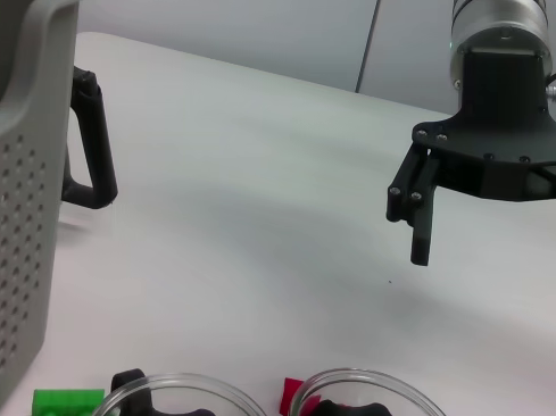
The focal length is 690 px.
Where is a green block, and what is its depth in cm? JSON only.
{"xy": [54, 406], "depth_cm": 31.6}
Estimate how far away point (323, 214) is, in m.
0.558
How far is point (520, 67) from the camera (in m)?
0.373
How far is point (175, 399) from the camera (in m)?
0.352
